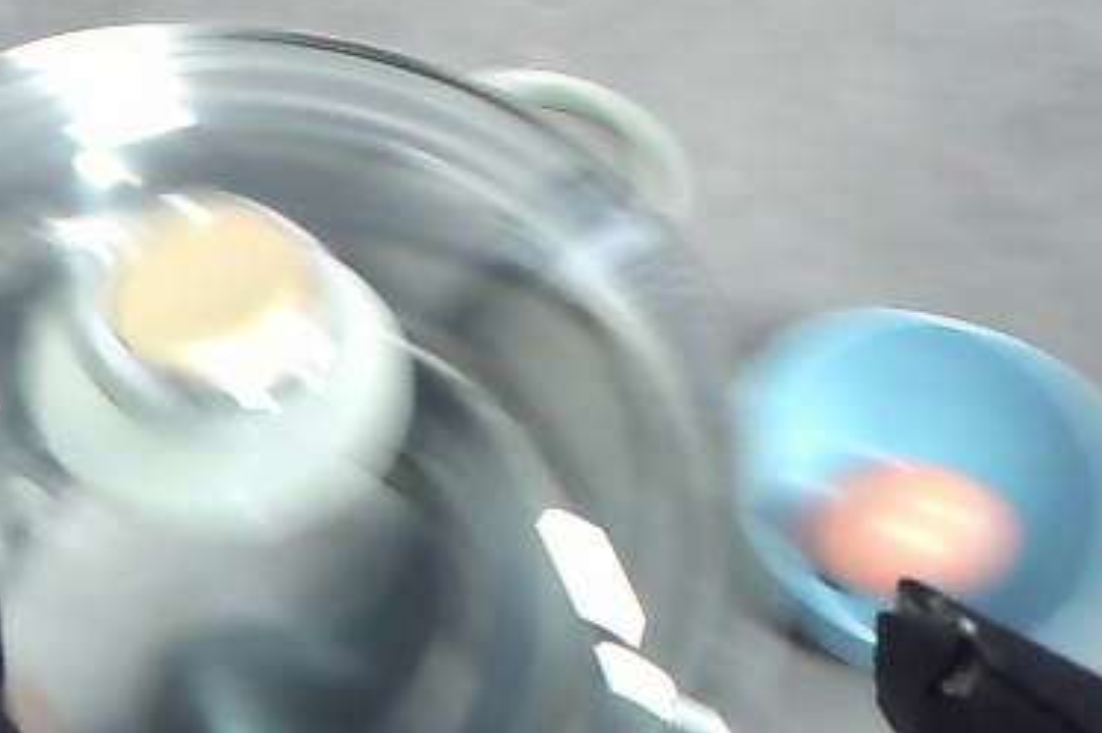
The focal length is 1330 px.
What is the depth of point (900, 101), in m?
0.549
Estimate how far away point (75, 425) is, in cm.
26.0
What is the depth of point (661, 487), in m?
0.325
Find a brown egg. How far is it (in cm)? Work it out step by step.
Position in the image: (926, 522)
Endpoints: (802, 529), (1018, 529)
Span in the image = 1018 - 802 = 216 px
Actual span ≈ 6.7 cm
Depth = focal length · actual span / span in the image = 1330 · 6.7 / 216 = 41.3 cm
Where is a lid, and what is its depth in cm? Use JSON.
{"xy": [243, 351], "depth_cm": 23.9}
